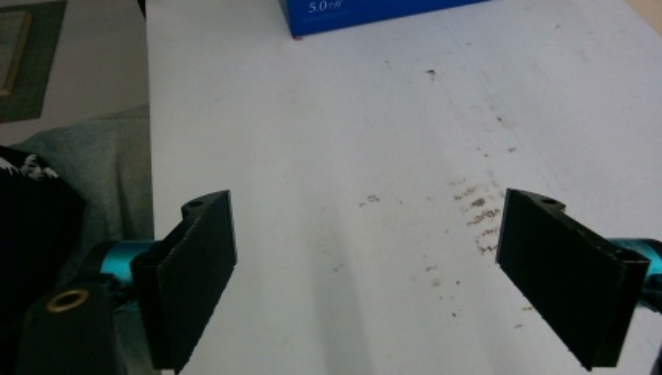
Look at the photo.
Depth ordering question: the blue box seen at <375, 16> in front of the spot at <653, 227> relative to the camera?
No
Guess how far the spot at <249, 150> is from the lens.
Roughly 28.2cm
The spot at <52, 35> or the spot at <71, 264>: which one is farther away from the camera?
The spot at <52, 35>
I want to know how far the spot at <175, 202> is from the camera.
Roughly 26.1cm
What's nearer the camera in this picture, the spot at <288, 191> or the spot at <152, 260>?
The spot at <152, 260>
